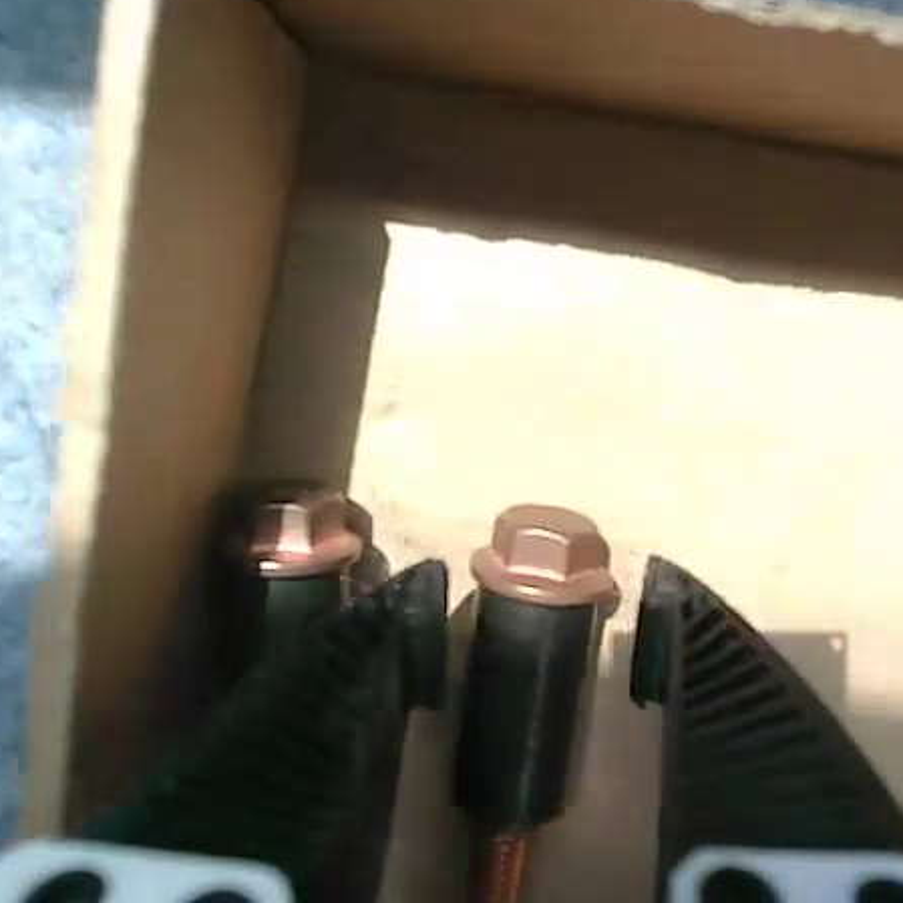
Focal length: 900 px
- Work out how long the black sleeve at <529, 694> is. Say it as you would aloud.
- three centimetres
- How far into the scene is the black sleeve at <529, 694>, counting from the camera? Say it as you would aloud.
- twelve centimetres
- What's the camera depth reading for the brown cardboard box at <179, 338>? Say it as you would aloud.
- ten centimetres
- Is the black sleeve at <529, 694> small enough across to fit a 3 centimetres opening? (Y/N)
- Y
